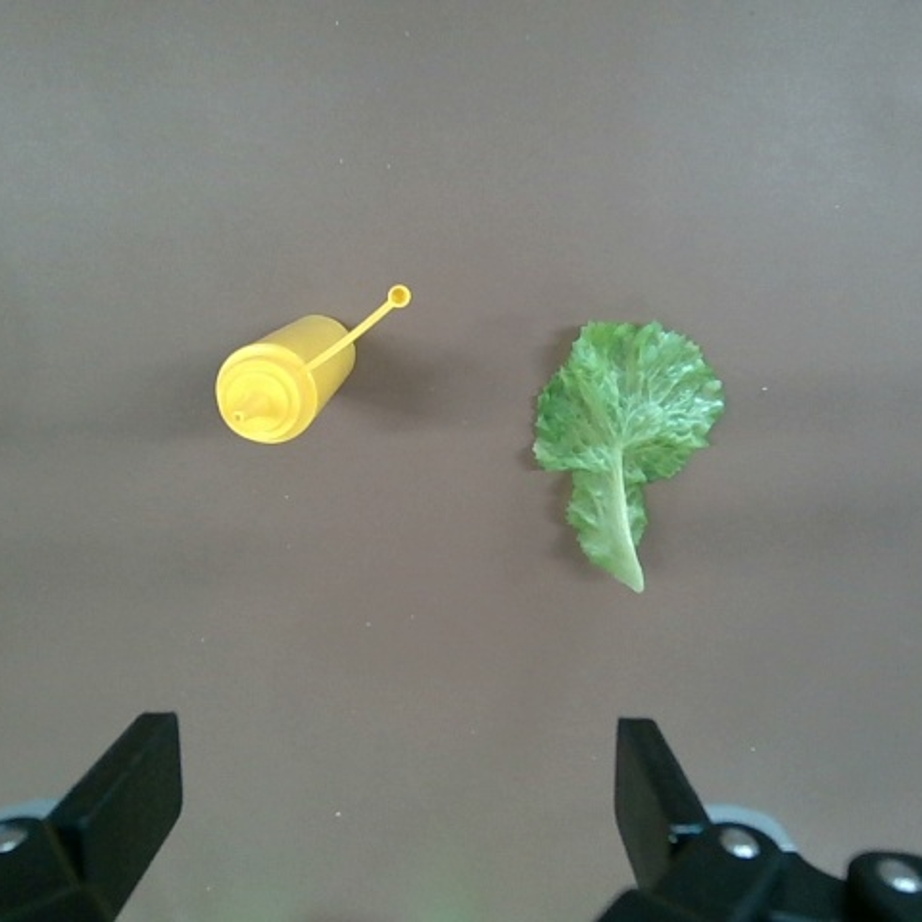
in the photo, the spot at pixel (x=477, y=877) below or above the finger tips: below
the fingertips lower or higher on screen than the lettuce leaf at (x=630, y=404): lower
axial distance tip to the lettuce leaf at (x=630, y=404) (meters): 0.31
